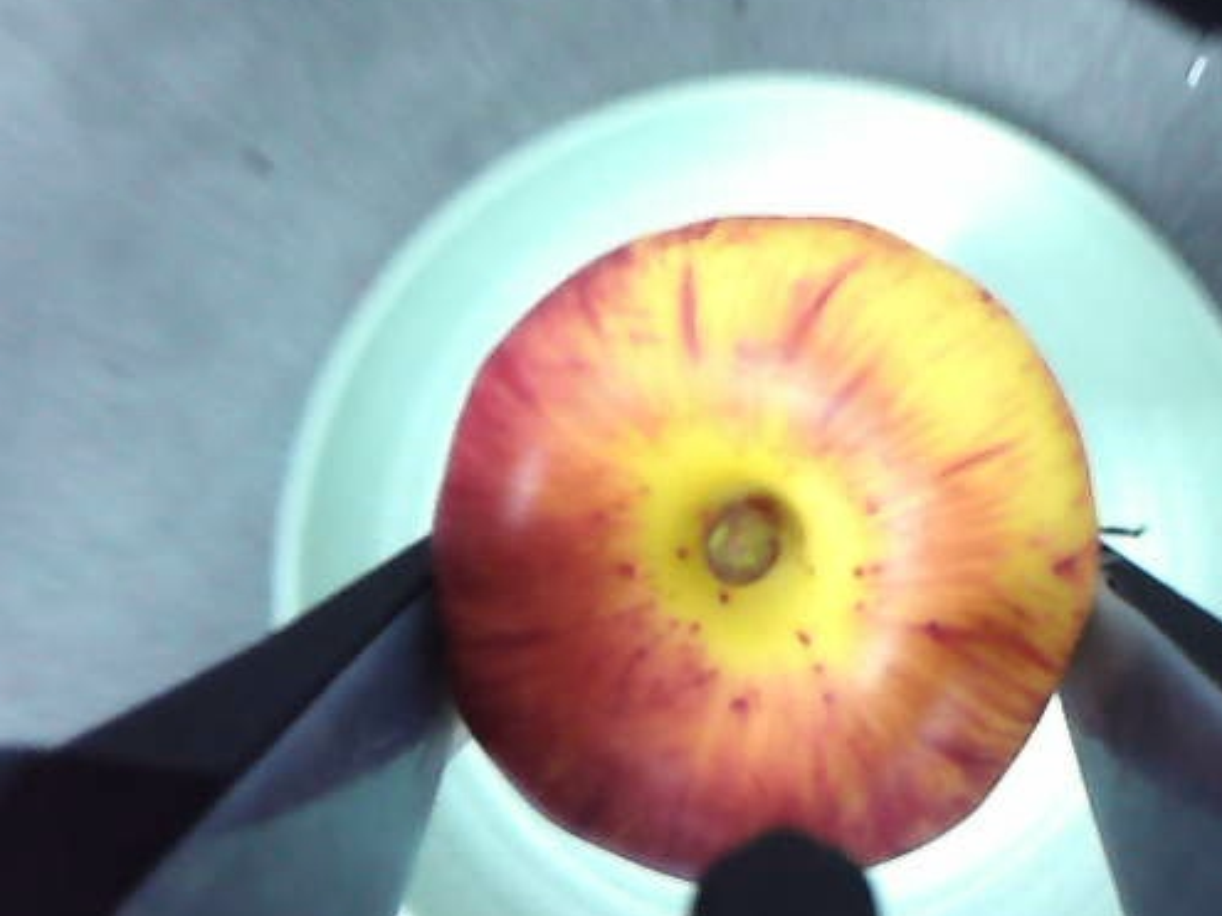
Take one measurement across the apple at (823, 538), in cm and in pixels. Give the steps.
Actual size ≈ 6.5 cm
Edges: (435, 566), (1095, 519)
Size in the image = √((1095 - 435)² + (566 - 519)²) = 662 px
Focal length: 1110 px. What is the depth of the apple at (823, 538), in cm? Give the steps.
Depth = focal length · actual size / size in the image = 1110 · 6.5 / 662 = 10.9 cm
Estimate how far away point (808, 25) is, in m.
0.261
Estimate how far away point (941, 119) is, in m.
0.233
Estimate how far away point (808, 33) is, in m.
0.261
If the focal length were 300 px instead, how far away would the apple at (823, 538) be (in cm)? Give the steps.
Depth = focal length · actual size / size in the image = 300 · 6.5 / 662 = 2.9 cm
